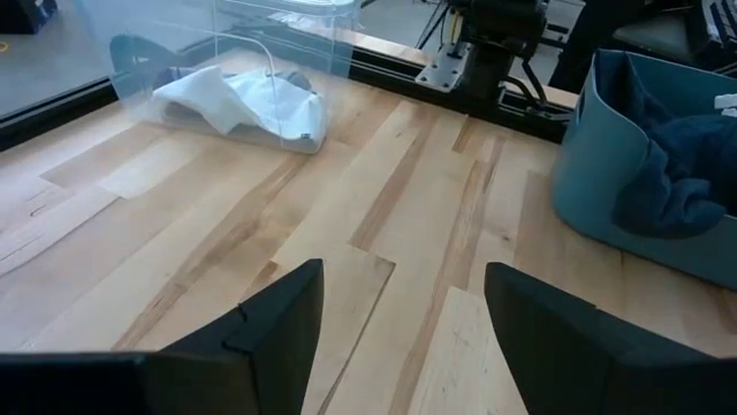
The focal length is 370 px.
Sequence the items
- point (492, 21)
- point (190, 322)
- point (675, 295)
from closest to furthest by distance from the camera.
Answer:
1. point (190, 322)
2. point (675, 295)
3. point (492, 21)

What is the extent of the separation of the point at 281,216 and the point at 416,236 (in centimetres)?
11.7

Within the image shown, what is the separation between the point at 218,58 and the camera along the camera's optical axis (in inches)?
12.78

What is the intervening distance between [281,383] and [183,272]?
227mm

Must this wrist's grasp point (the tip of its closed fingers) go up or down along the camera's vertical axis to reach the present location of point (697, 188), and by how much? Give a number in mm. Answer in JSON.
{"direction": "up", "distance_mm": 35}

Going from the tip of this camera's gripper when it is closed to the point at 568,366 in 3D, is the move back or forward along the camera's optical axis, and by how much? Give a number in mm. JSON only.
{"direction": "back", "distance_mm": 41}

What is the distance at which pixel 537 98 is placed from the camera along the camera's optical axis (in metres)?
0.502

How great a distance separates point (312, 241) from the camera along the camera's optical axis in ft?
0.994

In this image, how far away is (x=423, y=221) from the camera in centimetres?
33.5

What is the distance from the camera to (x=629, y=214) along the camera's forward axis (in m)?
0.282

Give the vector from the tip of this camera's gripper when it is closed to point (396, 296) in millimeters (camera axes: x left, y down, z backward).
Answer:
(-8, 44, -165)

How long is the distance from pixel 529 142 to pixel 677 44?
410 mm

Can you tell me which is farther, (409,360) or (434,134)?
(434,134)

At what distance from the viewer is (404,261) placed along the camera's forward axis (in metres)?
0.300

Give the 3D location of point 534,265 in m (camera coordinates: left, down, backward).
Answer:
(-0.138, 0.046, -0.314)

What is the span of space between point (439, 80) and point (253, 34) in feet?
0.916

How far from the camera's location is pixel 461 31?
17.90 inches

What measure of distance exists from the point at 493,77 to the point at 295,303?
46.4cm

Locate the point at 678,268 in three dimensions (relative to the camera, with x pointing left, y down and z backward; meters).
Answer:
(-0.269, 0.050, -0.323)

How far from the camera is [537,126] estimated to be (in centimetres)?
47.1

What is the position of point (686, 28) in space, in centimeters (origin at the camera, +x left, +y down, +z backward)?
(-58.7, -34.0, -68.7)

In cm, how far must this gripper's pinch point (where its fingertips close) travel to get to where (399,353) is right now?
15.3

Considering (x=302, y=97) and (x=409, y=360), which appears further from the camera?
(x=302, y=97)

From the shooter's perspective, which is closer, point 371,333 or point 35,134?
point 371,333

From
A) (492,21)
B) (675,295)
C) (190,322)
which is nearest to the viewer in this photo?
(190,322)

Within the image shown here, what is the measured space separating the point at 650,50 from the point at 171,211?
30.47 inches

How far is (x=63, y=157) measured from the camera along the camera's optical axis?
33.5 cm
